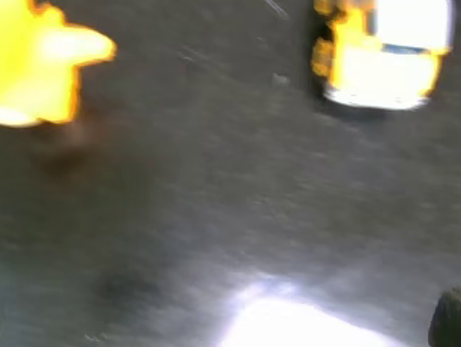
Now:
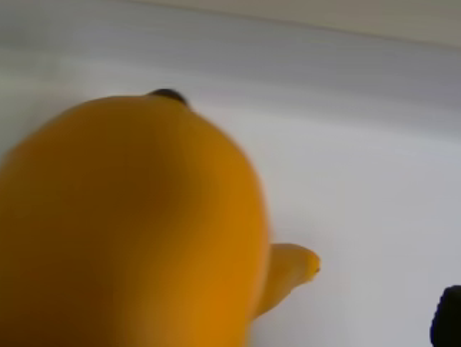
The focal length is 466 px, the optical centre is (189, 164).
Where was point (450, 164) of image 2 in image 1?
out of view
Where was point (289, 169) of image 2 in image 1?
out of view
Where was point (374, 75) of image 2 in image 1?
out of view
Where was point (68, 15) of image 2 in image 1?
out of view
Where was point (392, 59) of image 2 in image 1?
out of view
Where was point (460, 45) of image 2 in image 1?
out of view
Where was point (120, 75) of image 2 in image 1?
out of view
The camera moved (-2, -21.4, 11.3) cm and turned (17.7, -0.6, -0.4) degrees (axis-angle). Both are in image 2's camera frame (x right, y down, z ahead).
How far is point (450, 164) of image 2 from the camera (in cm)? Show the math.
Same point in image 1: out of view, so can't triangulate
Depth by eye: about 22.4 cm
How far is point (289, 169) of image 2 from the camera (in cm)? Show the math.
Same point in image 1: out of view, so can't triangulate
Depth by eye: about 22.0 cm
